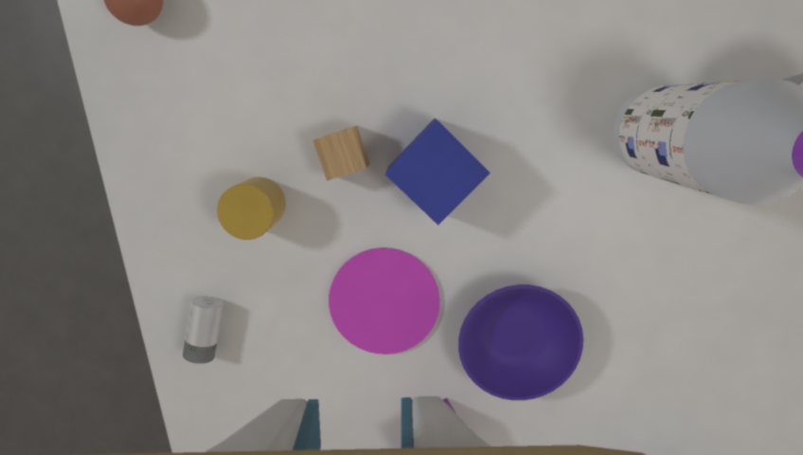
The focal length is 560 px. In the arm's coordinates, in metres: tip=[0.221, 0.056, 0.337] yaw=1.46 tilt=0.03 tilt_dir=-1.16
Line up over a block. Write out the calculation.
Block: at (437, 172)
Where the gripper would land: (397, 192)
Gap right in the image: about 0.030 m
Gap up in the image: about 0.022 m
Image right, in the arm's axes = (cos(yaw), sin(yaw)) = (cos(1.46), sin(1.46)) = (0.111, 0.994)
Image up, in the arm's axes = (-sin(yaw), cos(yaw)) = (-0.994, 0.111)
Move = gap right * image right + gap up * image up = 0.030 * (0.111, 0.994) + 0.022 * (-0.994, 0.111) = (-0.019, 0.032) m
Goal = tip + move = (0.221, 0.056) + (-0.019, 0.032) = (0.202, 0.088) m
Length of the move = sqrt((-0.019)^2 + 0.032^2) = 0.037 m
Lined up to begin with (within 0.02 m)? 0.037 >= 0.02, so no
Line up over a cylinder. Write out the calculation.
Cylinder: at (251, 208)
Where the gripper would land: (397, 192)
Gap right in the image: about -0.107 m
Gap up in the image: about -0.003 m
Image right, in the arm's axes = (cos(yaw), sin(yaw)) = (cos(1.46), sin(1.46)) = (0.111, 0.994)
Image up, in the arm's axes = (-sin(yaw), cos(yaw)) = (-0.994, 0.111)
Move = gap right * image right + gap up * image up = -0.107 * (0.111, 0.994) + (-0.003) * (-0.994, 0.111) = (-0.009, -0.107) m
Goal = tip + move = (0.221, 0.056) + (-0.009, -0.107) = (0.212, -0.051) m
Length of the move = sqrt((-0.009)^2 + (-0.107)^2) = 0.107 m
Lined up to begin with (within 0.02 m)? 0.107 >= 0.02, so no
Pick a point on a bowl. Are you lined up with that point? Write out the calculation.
Bowl: at (521, 342)
Where the gripper would land: (397, 192)
Gap right in the image: about 0.102 m
Gap up in the image: about -0.131 m
Image right, in the arm's axes = (cos(yaw), sin(yaw)) = (cos(1.46), sin(1.46)) = (0.111, 0.994)
Image up, in the arm's axes = (-sin(yaw), cos(yaw)) = (-0.994, 0.111)
Move = gap right * image right + gap up * image up = 0.102 * (0.111, 0.994) + (-0.131) * (-0.994, 0.111) = (0.142, 0.087) m
Goal = tip + move = (0.221, 0.056) + (0.142, 0.087) = (0.363, 0.143) m
Length of the move = sqrt(0.142^2 + 0.087^2) = 0.167 m
Lined up (within 0.02 m)? 0.167 >= 0.02, so no
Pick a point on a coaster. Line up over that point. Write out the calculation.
Coaster: at (383, 300)
Where the gripper would land: (397, 192)
Gap right in the image: about -0.013 m
Gap up in the image: about -0.091 m
Image right, in the arm's axes = (cos(yaw), sin(yaw)) = (cos(1.46), sin(1.46)) = (0.111, 0.994)
Image up, in the arm's axes = (-sin(yaw), cos(yaw)) = (-0.994, 0.111)
Move = gap right * image right + gap up * image up = -0.013 * (0.111, 0.994) + (-0.091) * (-0.994, 0.111) = (0.089, -0.023) m
Goal = tip + move = (0.221, 0.056) + (0.089, -0.023) = (0.310, 0.033) m
Length of the move = sqrt(0.089^2 + (-0.023)^2) = 0.092 m
Lined up to begin with (within 0.02 m)? 0.092 >= 0.02, so no
